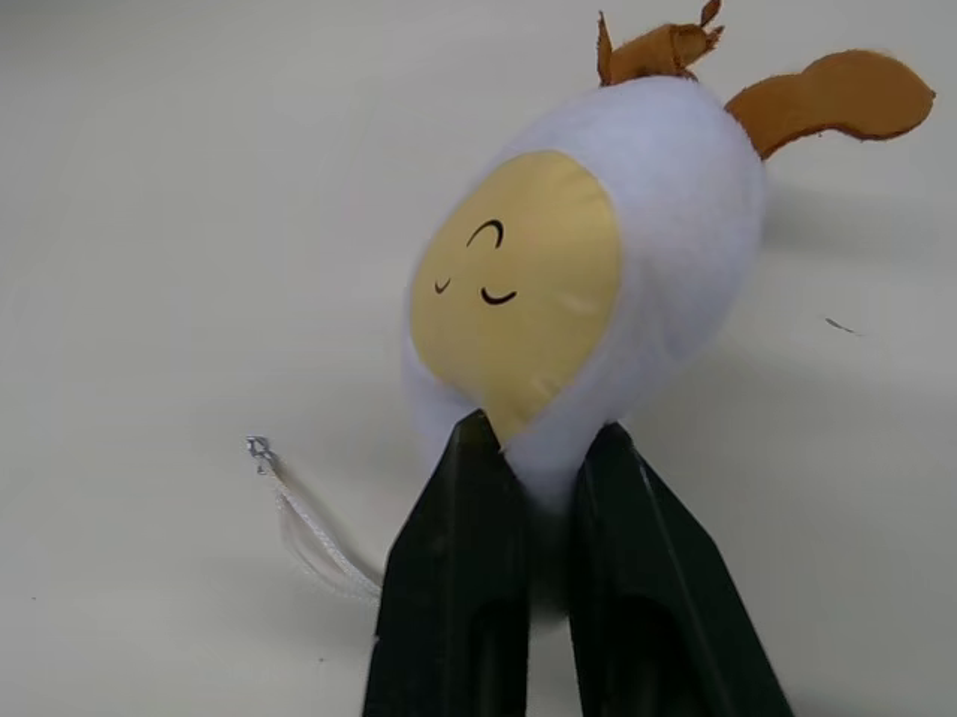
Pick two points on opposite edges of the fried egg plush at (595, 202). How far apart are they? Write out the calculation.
Physical size ≈ 4.1 cm
Edges: (522, 135), (724, 319)
Size in pixels = √((724 - 522)² + (319 - 135)²) = 273 px
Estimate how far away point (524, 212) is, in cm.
8.0
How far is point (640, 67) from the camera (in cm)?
8.8
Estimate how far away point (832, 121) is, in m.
0.082
